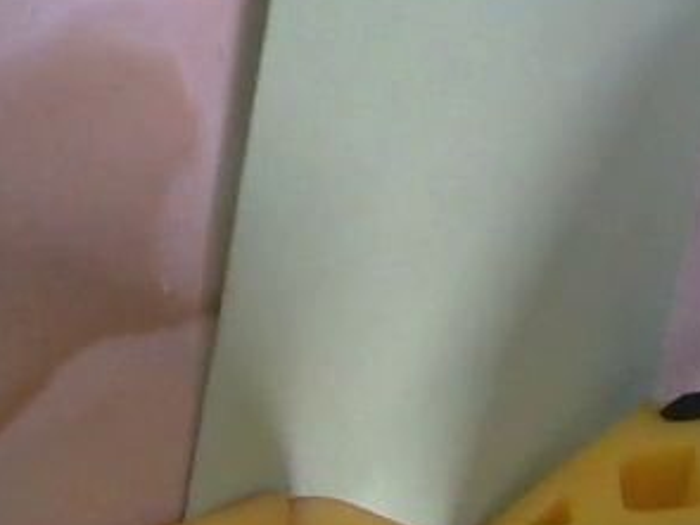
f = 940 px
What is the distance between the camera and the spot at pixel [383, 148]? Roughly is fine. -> about 9 cm
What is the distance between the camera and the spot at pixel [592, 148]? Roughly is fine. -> about 12 cm
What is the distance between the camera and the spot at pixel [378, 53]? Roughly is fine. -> about 9 cm
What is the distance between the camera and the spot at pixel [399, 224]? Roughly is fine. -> about 10 cm
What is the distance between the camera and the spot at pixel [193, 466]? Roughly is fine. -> about 9 cm
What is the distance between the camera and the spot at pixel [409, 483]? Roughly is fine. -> about 11 cm
